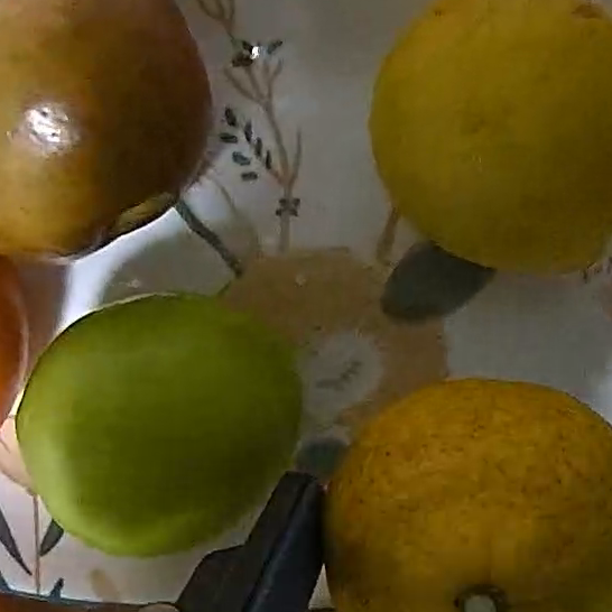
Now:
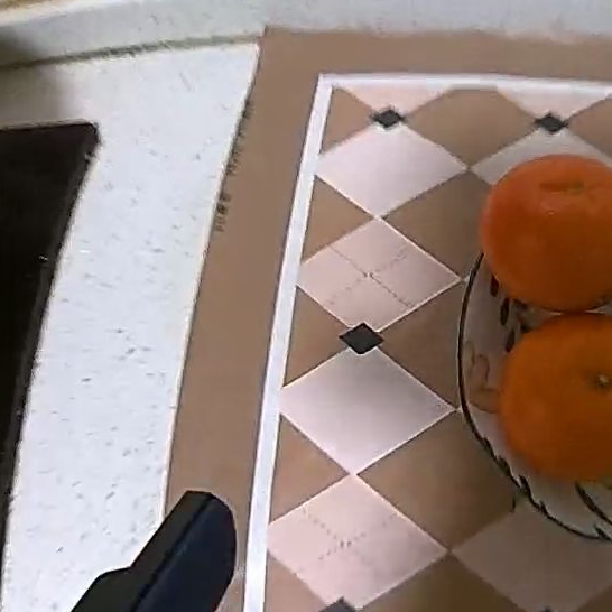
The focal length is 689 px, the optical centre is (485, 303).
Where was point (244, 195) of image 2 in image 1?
out of view
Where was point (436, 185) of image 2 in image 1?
out of view
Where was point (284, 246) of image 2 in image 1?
out of view
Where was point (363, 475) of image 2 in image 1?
out of view
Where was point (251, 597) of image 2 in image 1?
out of view
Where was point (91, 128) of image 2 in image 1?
out of view
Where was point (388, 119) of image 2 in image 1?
out of view
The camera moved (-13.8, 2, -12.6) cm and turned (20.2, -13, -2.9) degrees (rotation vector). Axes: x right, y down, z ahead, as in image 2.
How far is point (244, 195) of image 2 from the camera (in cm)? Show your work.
In image 1: out of view, so can't triangulate
Depth by eye ≈ 33.1 cm
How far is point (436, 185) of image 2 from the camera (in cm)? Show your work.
In image 1: out of view, so can't triangulate
Depth by eye ≈ 33.4 cm
